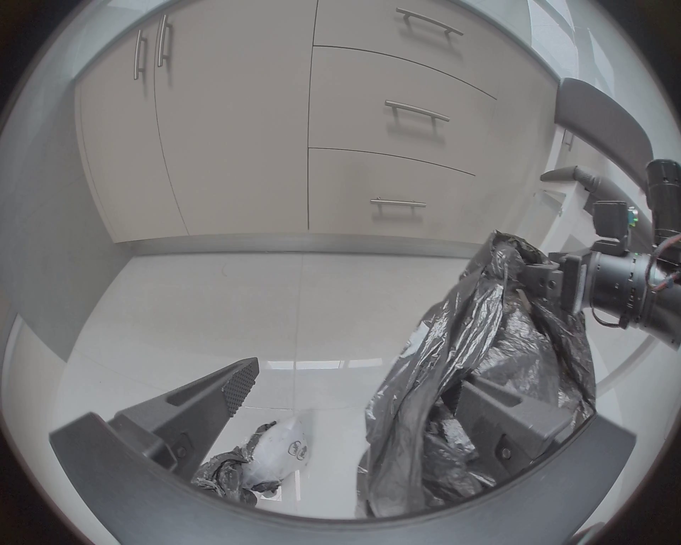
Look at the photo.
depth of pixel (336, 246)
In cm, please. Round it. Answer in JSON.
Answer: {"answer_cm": 61}
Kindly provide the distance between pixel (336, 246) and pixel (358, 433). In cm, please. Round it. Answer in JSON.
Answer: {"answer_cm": 52}
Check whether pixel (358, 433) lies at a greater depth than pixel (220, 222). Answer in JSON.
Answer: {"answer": false}
